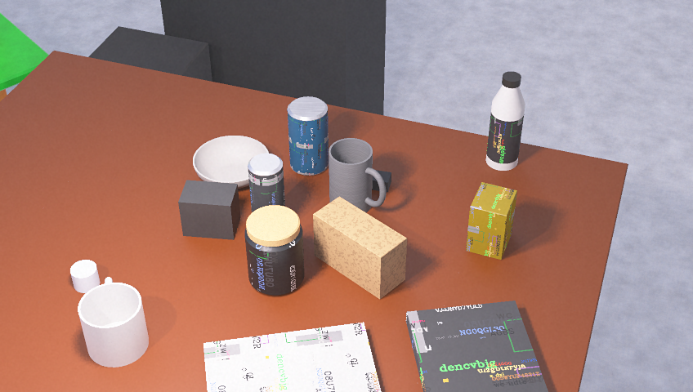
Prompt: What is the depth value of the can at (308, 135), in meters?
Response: about 1.67 metres

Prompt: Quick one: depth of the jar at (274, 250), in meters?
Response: about 1.45 metres

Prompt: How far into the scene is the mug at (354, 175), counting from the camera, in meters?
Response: about 1.59 metres

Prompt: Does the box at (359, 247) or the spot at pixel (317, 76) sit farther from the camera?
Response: the spot at pixel (317, 76)

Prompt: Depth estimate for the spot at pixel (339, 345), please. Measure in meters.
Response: about 1.42 metres

